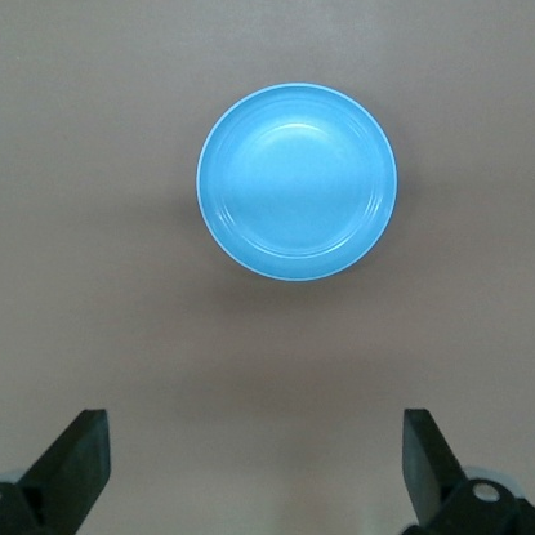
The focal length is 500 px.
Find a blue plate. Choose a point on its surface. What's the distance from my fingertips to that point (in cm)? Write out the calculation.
Where the fingertips would meet: pixel (257, 420), depth: about 16.4 cm
Blue plate: pixel (295, 182), depth: about 50.9 cm
Forward = object depth - fingertip depth = 50.9 - 16.4 = 34.5 cm
Right of the fingertips: about 1.7 cm
Down from the fingertips: about -11.2 cm
Distance = sqrt(forward^2 + right^2 + down^2) = sqrt(34.5^2 + 1.7^2 + (-11.2)^2) = 36.3 cm
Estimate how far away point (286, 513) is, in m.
0.62
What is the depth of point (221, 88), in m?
0.49
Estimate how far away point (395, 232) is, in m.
0.53
